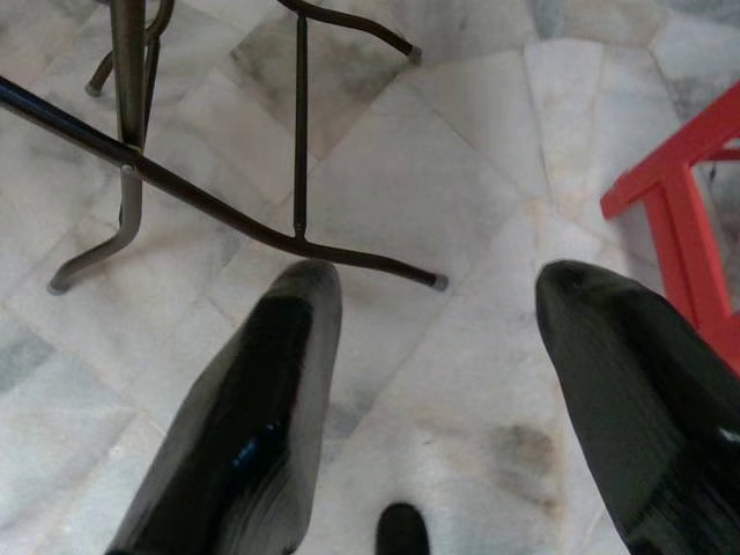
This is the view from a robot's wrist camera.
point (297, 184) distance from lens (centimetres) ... 66.6
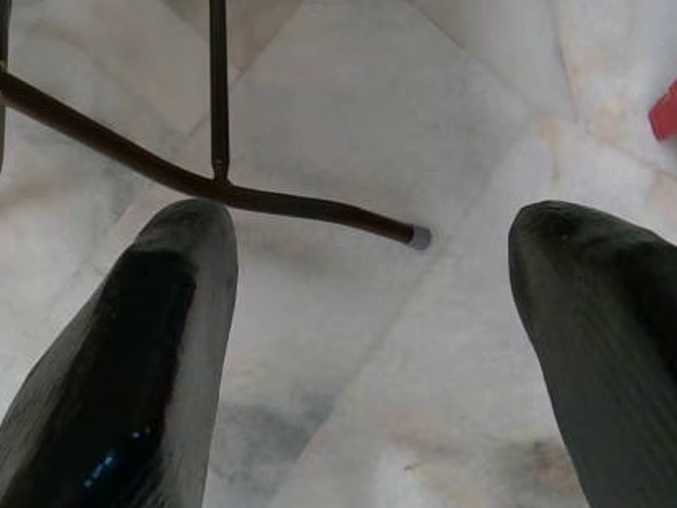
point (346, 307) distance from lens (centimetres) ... 72.7
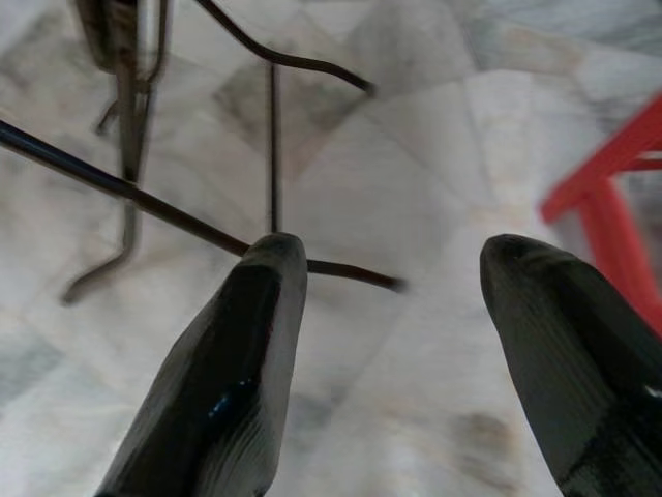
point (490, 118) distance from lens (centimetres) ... 89.3
